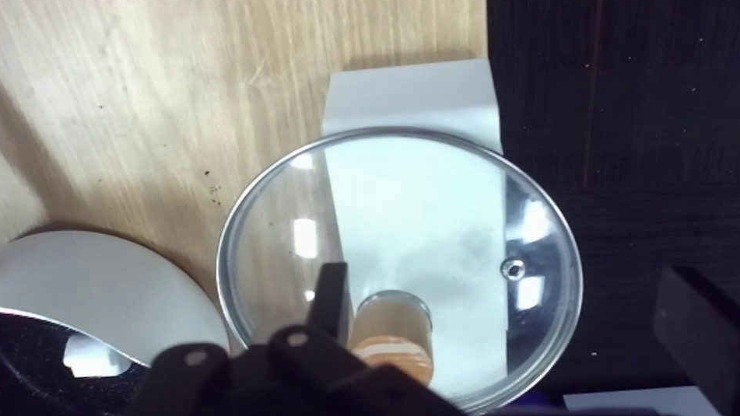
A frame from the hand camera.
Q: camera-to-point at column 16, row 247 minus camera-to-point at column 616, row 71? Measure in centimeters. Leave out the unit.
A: -61.6
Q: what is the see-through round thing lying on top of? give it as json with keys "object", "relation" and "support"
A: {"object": "glass lid", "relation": "on", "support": "white stand"}
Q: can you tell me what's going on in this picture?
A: a dark gripper is at the handle of a clear glass lid that rests on a white stand, with a wooden surface on the left, a dark area on the right and part of a pale rounded object at the lower left.
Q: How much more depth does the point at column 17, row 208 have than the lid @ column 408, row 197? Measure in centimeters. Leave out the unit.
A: 11.1
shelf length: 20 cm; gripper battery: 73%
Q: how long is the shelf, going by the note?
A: 20 cm
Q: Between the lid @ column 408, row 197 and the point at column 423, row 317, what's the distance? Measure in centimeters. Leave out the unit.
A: 5.4
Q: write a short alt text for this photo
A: a robot gripper at the handle of a glass pot lid.
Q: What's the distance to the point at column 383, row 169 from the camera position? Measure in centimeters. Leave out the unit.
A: 23.9
